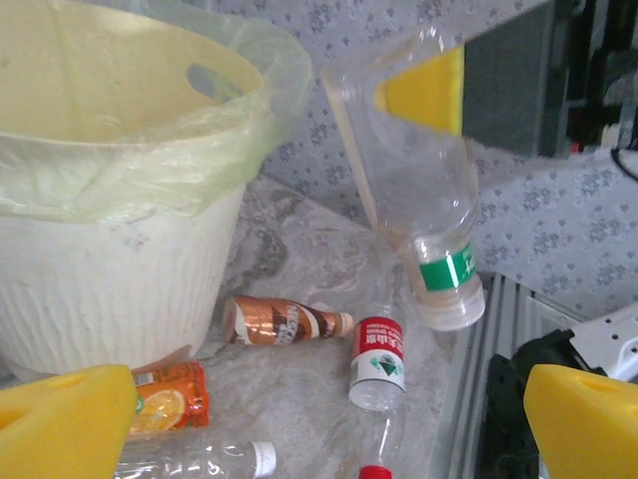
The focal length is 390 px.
From the camera's view, which side of the red-labelled bottle at (x=378, y=359) should you push, right or left, to slide it away from the white cap at (x=264, y=459)? Left
If y counts upward from the bottom of the image, does min(y of the red-labelled bottle at (x=378, y=359), y of the white cap at (x=264, y=459)) equal the y of the red-labelled bottle at (x=378, y=359)? No
For a person standing opposite the camera and facing it, which side of the red-labelled bottle at (x=378, y=359) is the white cap at (x=264, y=459) on from their point of view, left or right? Right
With y measured upward from the image's bottom edge, which of the red-labelled bottle at (x=378, y=359) or the white cap at (x=264, y=459) comes first when sorting by y ascending? The white cap
